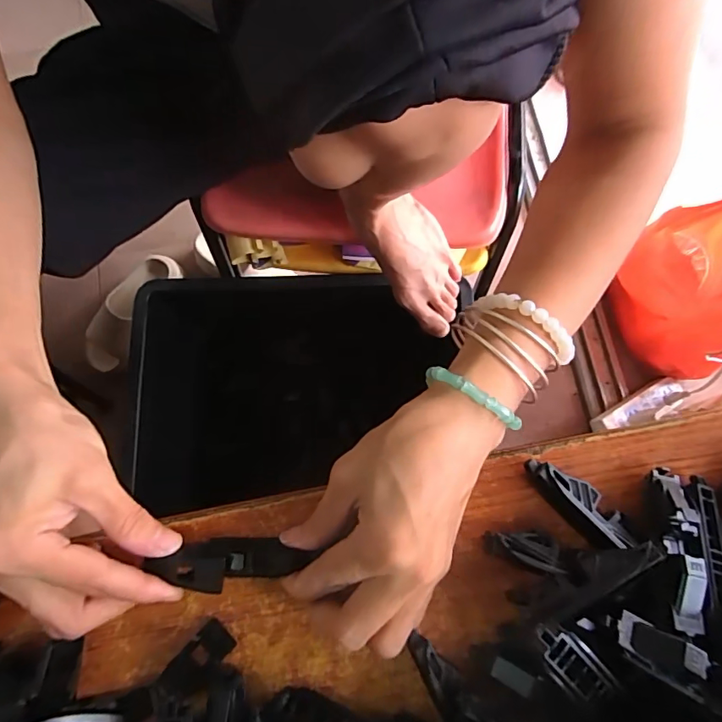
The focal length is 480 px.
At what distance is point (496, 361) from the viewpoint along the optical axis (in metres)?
0.24

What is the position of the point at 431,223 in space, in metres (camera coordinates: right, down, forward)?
(0.073, -0.143, 0.505)

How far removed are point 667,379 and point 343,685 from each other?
2.690 ft

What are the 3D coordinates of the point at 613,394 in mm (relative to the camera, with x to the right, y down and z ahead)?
(450, 59, 865)

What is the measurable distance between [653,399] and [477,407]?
745 millimetres

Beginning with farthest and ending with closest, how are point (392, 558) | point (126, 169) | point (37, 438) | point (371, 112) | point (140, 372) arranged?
point (140, 372), point (126, 169), point (37, 438), point (392, 558), point (371, 112)

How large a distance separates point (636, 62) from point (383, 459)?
0.23 metres

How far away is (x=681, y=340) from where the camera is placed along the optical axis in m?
0.76

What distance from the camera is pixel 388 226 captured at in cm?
47.4

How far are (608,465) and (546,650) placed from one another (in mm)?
111

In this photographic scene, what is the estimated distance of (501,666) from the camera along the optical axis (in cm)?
24.4

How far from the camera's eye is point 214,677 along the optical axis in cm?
24.0

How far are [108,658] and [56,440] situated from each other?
0.396ft

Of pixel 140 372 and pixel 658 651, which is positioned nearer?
pixel 658 651

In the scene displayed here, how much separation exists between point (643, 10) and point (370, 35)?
15.8 cm

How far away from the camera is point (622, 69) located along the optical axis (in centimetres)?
24.1

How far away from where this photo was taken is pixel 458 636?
0.833ft

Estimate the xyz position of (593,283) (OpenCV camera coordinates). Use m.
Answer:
(0.126, -0.042, 0.264)

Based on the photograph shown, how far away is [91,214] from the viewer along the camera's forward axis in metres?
0.43

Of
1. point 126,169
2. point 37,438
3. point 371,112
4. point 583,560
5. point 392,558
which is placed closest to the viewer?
point 371,112

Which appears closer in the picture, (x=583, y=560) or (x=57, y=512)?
(x=57, y=512)

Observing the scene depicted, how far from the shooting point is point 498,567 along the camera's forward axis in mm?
257

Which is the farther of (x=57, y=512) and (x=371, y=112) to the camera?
(x=57, y=512)
